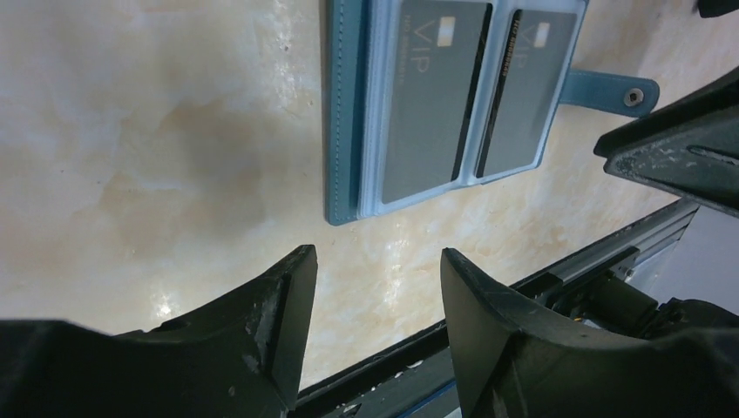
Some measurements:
Input: The point at 531,31 to the point at 393,243, how far? (Unit: cm)
Output: ~13.0 centimeters
Input: Estimate the camera's range to the point at 531,31. (Unit: cm)
Output: ~18.1 centimeters
Input: Which sits further from the lens, the point at 495,352 or the point at 353,288?
Output: the point at 353,288
Input: Range to the point at 393,243? (Unit: cm)
Output: ~21.8 centimeters
Input: I want to know how far the point at 526,144 is from the camera. (Unit: cm)
Output: ~22.4 centimeters
Input: How far is the point at 664,232 from me, looking through this camera? (Unit: cm)
Output: ~56.2 centimeters
